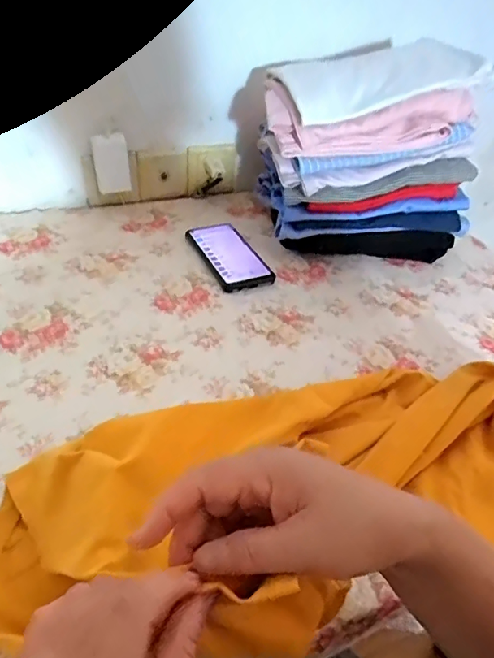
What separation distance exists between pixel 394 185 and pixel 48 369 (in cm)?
50.9

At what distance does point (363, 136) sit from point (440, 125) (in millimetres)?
102

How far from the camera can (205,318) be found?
59.7cm

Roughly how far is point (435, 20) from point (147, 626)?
1373 mm

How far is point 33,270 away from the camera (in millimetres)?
634

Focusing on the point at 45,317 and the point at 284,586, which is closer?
the point at 284,586

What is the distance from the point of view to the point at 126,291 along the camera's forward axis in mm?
630

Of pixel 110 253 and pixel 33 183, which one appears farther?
pixel 33 183

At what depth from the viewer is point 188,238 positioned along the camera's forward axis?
2.356 feet

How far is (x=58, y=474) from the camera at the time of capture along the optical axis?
358 millimetres

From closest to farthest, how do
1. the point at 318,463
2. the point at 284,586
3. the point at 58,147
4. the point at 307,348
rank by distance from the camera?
the point at 284,586
the point at 318,463
the point at 307,348
the point at 58,147

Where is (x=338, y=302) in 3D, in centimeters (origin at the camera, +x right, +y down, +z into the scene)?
(12.2, -3.5, 64.0)

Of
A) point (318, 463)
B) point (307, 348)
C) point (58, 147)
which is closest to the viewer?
point (318, 463)

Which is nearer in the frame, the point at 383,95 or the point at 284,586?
the point at 284,586

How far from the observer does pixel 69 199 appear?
77.7 centimetres

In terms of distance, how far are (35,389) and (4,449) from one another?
0.072 metres

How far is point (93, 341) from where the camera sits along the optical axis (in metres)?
0.549

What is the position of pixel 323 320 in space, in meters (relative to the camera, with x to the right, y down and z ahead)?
(0.098, -0.011, 0.611)

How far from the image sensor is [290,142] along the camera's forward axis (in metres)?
0.626

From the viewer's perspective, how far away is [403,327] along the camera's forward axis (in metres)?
0.615

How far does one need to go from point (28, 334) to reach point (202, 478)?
0.370 metres

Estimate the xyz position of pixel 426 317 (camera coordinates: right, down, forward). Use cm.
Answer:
(23.9, -1.6, 64.0)

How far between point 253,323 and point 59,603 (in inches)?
15.59
